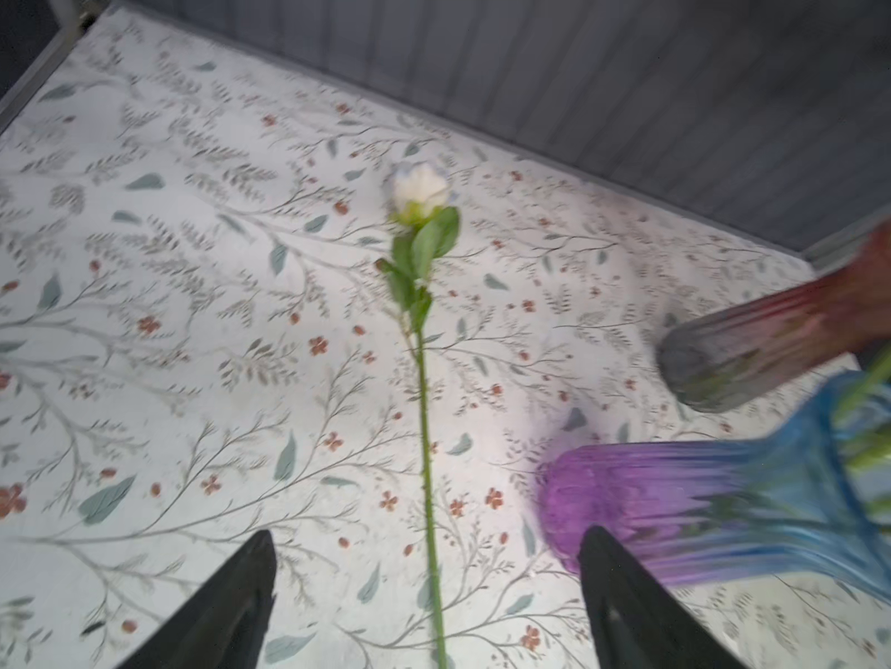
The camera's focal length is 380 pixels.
Query: Tallying items from right to left across the image, does the blue vase get tallied before the white rose near <418, 184>?
(1) no (2) yes
Result: 2
Query: If horizontal pixel positions are counted from the image's left edge, is the blue vase's value larger or smaller than the gripper's?
(1) smaller (2) larger
Result: 2
Query: If you swept your eyes up from the bottom edge of the picture, which of the blue vase or the white rose near <418, 184> would you come to first?
(1) the white rose (2) the blue vase
Result: 2
